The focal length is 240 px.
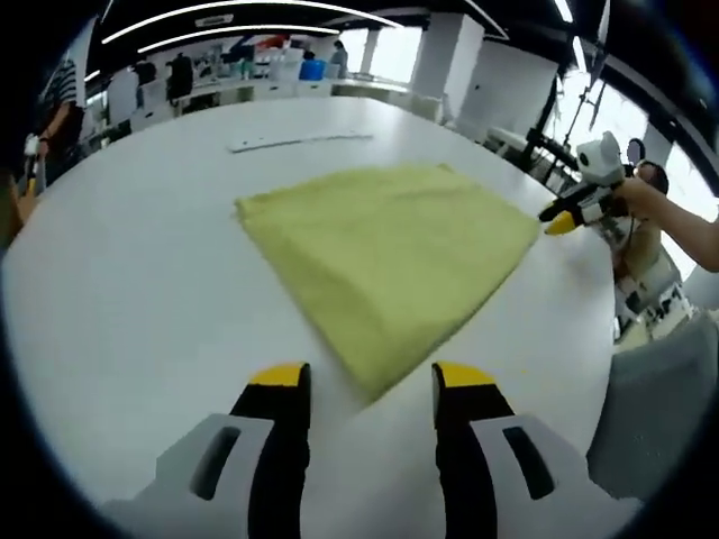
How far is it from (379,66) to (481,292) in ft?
18.295

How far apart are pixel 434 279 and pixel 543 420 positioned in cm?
15.3

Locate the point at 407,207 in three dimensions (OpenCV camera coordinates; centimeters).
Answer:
(4.3, -6.6, 26.0)

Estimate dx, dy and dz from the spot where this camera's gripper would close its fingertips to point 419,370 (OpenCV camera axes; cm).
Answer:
(3.4, 1.5, 1.4)

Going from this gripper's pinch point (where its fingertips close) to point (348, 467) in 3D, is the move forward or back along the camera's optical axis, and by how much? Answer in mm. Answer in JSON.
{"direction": "back", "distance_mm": 33}

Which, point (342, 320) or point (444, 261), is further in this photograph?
point (444, 261)

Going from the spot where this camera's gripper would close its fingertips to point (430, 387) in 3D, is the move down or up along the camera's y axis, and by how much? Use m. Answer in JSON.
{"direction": "down", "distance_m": 0.025}

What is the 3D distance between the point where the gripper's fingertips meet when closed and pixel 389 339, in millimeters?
30

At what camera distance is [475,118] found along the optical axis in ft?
11.278

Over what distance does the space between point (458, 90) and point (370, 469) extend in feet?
14.610

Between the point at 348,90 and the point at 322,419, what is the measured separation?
2.836 meters

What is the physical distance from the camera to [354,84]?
6.674ft

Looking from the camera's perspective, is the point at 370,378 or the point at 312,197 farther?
the point at 312,197

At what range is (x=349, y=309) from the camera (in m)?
0.161

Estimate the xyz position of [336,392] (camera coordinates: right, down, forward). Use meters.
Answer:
(-0.019, 0.072, 0.122)

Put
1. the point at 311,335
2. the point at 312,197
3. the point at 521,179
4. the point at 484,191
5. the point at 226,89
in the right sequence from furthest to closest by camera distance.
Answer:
the point at 226,89 > the point at 521,179 > the point at 484,191 > the point at 312,197 > the point at 311,335

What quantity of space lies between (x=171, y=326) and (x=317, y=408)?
0.389 ft

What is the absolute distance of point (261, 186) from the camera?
0.814 feet

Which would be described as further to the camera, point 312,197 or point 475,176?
point 475,176

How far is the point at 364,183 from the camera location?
0.278 metres

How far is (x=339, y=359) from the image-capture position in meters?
0.136

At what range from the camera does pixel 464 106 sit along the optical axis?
344.8 cm

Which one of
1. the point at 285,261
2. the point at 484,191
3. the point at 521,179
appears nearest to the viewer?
the point at 285,261

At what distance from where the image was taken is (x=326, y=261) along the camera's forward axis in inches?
7.24

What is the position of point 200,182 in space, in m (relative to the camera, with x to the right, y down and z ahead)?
(-0.221, -0.110, 0.241)

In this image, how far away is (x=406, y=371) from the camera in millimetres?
136

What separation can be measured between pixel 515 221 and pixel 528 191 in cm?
23.2
